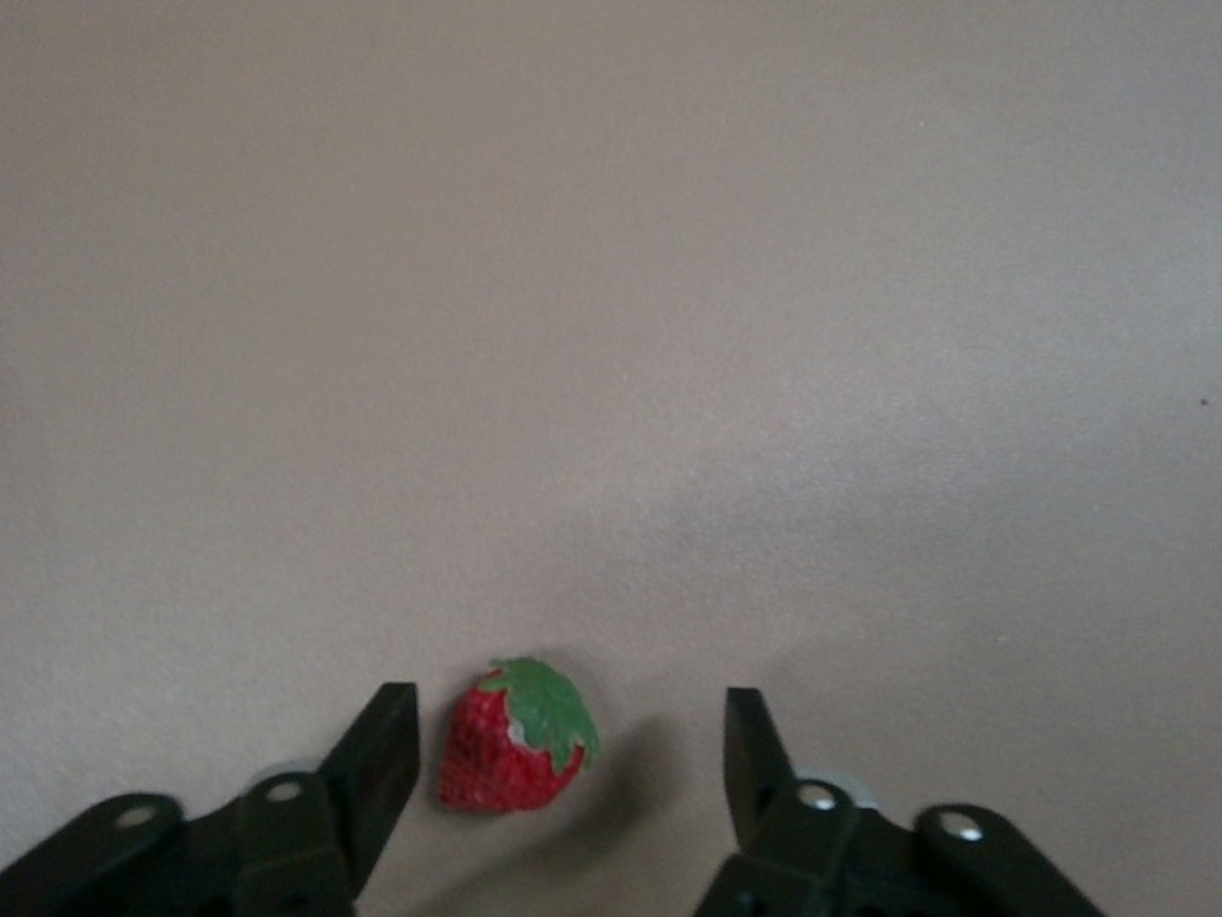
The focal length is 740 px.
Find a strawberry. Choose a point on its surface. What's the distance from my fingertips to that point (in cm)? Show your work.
Where the fingertips would meet: pixel (570, 746), depth: about 16.4 cm
Strawberry: pixel (524, 734), depth: about 15.2 cm
Ahead = object depth - fingertip depth = 15.2 - 16.4 = -1.2 cm
Right of the fingertips: about -0.9 cm
Down from the fingertips: about -0.7 cm
Straight-line distance = sqrt(ahead^2 + right^2 + down^2) = sqrt((-1.2)^2 + (-0.9)^2 + (-0.7)^2) = 1.7 cm
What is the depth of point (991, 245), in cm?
23.0
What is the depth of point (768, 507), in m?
0.20
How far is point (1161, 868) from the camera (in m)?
0.19
